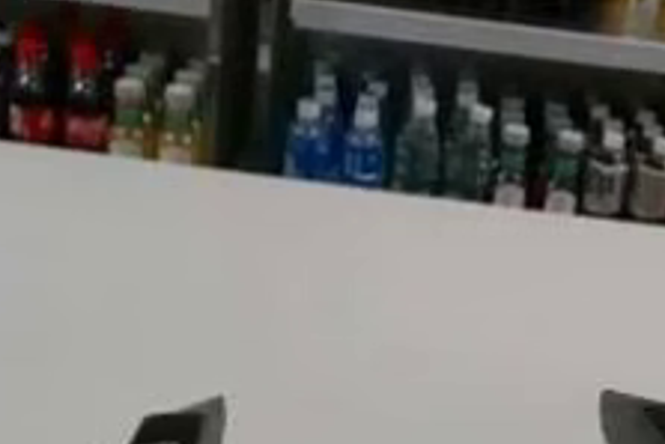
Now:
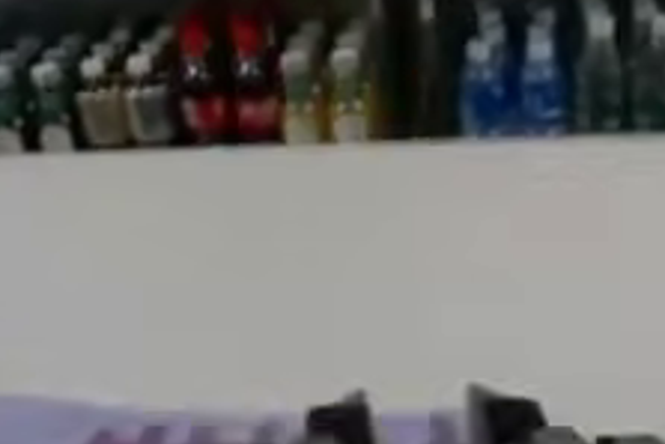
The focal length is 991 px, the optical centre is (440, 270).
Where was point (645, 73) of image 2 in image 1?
[460, 154]
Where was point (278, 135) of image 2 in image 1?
[105, 152]
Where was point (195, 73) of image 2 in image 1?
[27, 81]
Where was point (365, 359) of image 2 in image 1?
[136, 338]
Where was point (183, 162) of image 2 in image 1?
out of view
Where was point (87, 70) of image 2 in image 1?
out of view
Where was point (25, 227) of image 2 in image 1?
out of view
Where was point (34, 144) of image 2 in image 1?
out of view
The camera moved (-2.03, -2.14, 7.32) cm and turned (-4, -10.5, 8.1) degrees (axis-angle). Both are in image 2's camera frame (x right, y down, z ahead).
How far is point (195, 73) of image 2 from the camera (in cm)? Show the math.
Match in image 1: (27, 81)
Lens distortion: small
Corrected for the turn = (27, 81) rotated by (4, 10.5, -8.1) degrees = (197, 67)
Parallax in y = 67 - 73 = -6 px, too small to triangulate
Depth ≈ 134.7 cm
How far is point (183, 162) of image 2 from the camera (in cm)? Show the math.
Match in image 1: out of view, so can't triangulate
Depth ≈ 52.2 cm
